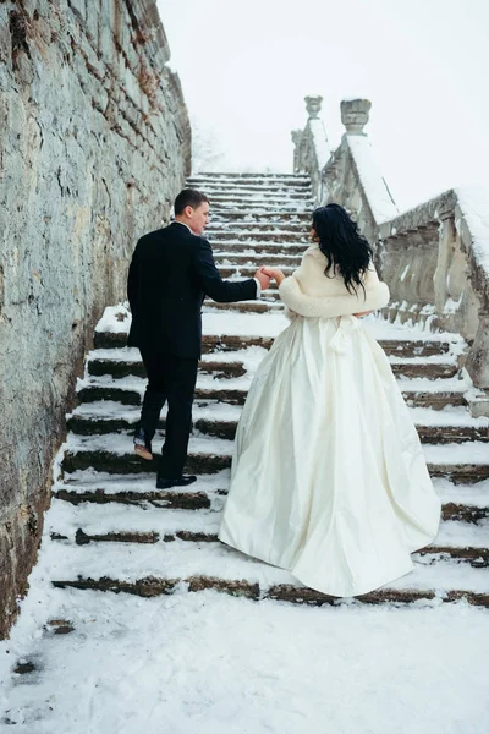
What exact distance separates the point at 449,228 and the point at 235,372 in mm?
1839

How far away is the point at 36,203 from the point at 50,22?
0.93 metres

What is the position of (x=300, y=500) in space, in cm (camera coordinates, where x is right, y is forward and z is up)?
(26, 253, -62)

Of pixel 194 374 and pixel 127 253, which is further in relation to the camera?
pixel 127 253

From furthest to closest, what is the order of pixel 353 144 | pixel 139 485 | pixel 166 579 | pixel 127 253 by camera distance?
pixel 353 144 → pixel 127 253 → pixel 139 485 → pixel 166 579

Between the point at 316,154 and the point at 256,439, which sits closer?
the point at 256,439

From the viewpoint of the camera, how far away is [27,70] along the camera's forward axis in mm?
2418

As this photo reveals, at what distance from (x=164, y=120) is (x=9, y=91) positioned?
4049 mm

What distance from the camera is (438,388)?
11.8 ft

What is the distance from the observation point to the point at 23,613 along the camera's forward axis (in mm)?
2367

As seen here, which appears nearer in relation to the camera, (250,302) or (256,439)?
(256,439)

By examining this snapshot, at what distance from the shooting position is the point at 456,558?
8.89ft

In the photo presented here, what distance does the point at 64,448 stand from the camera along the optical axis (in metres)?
3.10

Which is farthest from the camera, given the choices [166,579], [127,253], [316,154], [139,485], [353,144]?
[316,154]

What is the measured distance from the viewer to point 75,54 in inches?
121

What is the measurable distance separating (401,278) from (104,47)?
9.66ft

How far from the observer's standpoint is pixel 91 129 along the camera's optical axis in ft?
11.2

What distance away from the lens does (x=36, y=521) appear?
8.60 feet

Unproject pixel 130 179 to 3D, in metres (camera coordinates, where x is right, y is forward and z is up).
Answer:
(-0.94, 4.48, 1.54)

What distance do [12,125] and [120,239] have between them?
2.02 meters

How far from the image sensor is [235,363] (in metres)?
3.74

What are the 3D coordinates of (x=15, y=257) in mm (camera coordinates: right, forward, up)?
(-982, 2344, 469)

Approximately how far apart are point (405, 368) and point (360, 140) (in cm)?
382
